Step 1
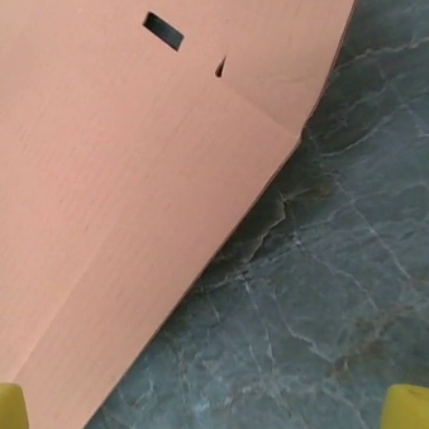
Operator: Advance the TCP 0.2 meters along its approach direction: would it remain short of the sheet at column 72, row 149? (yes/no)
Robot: No.
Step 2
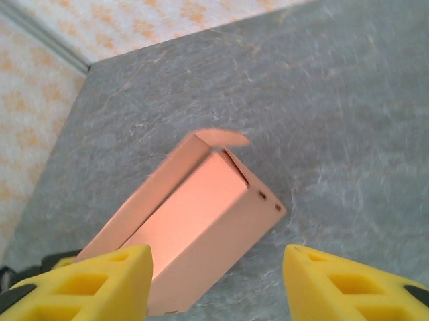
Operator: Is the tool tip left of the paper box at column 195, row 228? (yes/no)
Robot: No.
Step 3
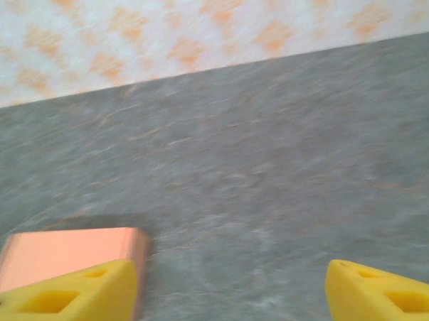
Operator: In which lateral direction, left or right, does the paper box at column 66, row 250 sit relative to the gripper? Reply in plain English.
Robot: My answer: left.
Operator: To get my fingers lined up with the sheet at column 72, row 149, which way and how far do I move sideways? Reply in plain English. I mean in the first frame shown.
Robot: My estimate is 0.046 meters left.
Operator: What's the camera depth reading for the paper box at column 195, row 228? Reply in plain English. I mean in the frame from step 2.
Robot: Somewhere near 0.190 meters.
